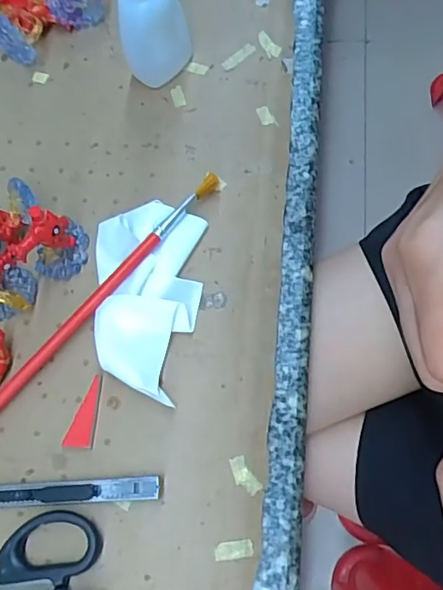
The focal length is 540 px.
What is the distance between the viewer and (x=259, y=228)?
12.50 inches

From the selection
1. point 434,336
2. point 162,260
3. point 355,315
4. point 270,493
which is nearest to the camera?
point 434,336

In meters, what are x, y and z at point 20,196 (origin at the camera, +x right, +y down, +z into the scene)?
(-0.116, -0.057, 0.310)

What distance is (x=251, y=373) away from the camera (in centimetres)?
29.2

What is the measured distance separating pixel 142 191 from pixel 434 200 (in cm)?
19.1

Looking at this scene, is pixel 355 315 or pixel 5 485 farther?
pixel 355 315

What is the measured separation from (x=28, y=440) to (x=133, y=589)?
0.306 feet

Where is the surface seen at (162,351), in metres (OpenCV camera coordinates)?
(-0.031, 0.029, 0.281)

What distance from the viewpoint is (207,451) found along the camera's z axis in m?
0.282

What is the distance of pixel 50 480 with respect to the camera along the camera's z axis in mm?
282

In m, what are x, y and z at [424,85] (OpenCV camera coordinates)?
(0.626, -0.648, 1.647)

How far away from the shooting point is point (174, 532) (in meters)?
0.272

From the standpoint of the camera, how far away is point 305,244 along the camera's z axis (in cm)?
32.2

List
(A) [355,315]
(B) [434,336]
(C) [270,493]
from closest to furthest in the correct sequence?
(B) [434,336], (C) [270,493], (A) [355,315]

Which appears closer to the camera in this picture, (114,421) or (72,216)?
(114,421)

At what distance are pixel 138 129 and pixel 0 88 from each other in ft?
0.361

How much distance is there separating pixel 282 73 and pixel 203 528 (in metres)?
0.279

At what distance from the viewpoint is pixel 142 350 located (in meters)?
0.281

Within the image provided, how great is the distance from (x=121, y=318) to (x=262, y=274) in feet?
0.273

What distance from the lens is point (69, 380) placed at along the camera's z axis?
0.301m

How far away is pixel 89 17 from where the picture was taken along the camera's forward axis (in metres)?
0.375
